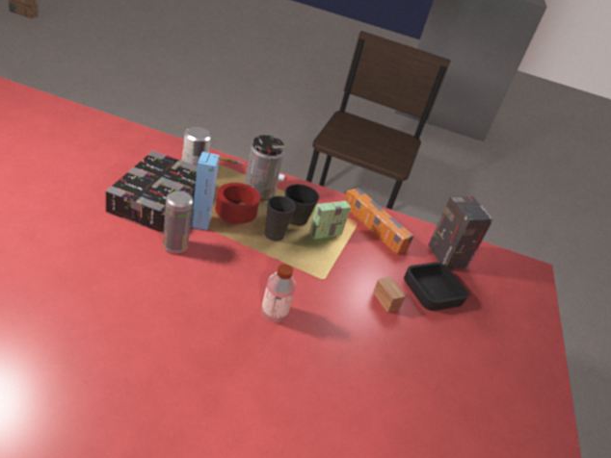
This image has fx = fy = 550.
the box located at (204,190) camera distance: 119 cm.
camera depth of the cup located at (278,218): 123 cm.
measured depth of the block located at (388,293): 117 cm.
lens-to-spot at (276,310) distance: 107 cm.
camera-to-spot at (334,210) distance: 129 cm.
